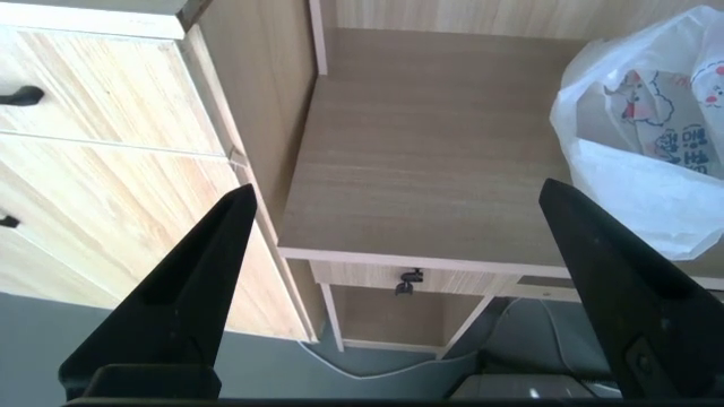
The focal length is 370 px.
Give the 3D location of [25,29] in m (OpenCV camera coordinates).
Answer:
(-0.255, -0.142, 0.284)

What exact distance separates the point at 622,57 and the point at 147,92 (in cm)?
54.9

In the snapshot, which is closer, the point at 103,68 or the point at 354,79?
the point at 103,68

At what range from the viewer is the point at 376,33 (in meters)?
0.698

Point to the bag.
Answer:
[645,147]

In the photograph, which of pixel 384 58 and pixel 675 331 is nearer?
pixel 675 331

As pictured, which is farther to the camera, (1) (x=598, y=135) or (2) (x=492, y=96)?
(2) (x=492, y=96)

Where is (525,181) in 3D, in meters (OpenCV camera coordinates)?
(0.225, -0.045, 0.510)

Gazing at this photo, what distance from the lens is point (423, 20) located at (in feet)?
2.235

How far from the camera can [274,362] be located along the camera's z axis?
3.470 ft

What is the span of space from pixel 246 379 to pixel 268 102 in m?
0.857

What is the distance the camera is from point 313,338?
1030 mm

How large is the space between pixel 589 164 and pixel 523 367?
0.841m

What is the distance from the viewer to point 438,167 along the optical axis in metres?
0.520

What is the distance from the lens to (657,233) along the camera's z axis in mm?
416

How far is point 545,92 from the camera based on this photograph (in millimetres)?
614

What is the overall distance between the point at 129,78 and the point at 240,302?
0.569m

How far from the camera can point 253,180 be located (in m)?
0.440
